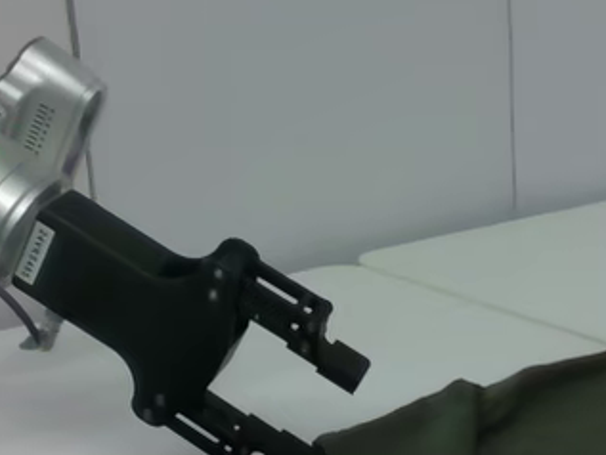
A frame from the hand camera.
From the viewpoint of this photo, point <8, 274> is 49.6 centimeters away.
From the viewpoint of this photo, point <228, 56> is 87.8 centimeters away.
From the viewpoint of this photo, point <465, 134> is 100.3 centimeters away.
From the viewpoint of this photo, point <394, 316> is 76.8 centimeters away.
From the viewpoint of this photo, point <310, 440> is 57.2 centimeters away.
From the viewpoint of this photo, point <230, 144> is 89.2 centimeters away.
